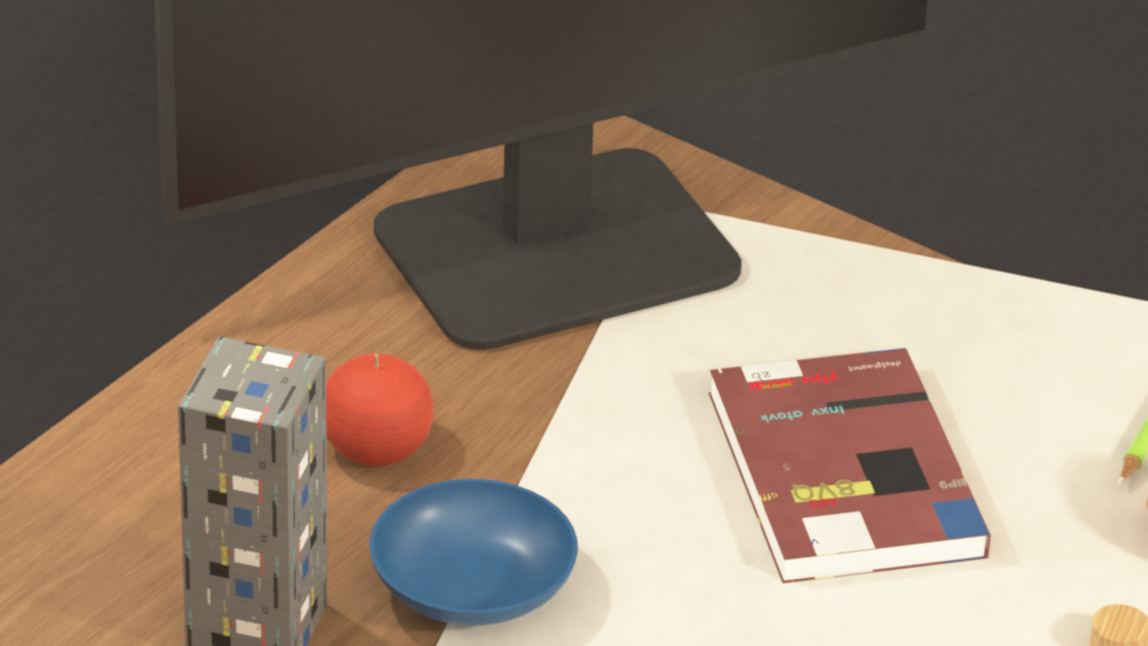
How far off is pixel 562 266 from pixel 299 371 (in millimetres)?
436

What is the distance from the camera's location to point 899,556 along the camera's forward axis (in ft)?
9.469

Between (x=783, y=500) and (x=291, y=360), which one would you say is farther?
(x=783, y=500)

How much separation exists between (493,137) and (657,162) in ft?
0.644

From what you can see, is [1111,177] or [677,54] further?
[1111,177]

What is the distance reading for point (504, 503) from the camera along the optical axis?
289.7 cm

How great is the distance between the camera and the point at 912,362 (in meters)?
3.031

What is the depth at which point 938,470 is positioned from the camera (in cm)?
293.8

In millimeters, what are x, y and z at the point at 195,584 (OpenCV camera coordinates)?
(-230, 159, 2771)

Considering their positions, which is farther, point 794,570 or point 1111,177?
point 1111,177

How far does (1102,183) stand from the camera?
456.2 cm

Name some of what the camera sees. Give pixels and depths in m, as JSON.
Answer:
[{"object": "book", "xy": [847, 466], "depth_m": 2.940}, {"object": "monitor", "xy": [478, 89], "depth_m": 3.032}]

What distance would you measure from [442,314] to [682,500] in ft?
0.787

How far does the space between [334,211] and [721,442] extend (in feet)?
5.078

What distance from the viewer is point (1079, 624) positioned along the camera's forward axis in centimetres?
285.3

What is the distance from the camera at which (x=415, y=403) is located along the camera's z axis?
115.24 inches

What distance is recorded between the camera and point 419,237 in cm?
314.3

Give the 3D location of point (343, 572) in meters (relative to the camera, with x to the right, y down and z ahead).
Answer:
(-0.146, 0.157, 2.875)
